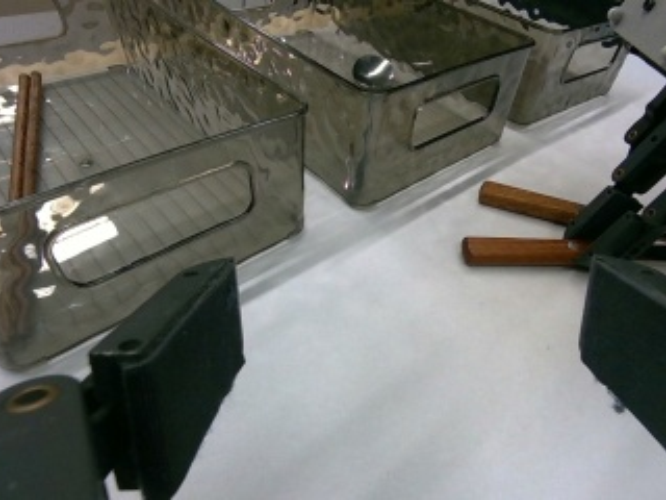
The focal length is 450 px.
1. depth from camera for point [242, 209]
Roughly 8.8 in.
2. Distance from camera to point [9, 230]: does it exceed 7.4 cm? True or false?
True.
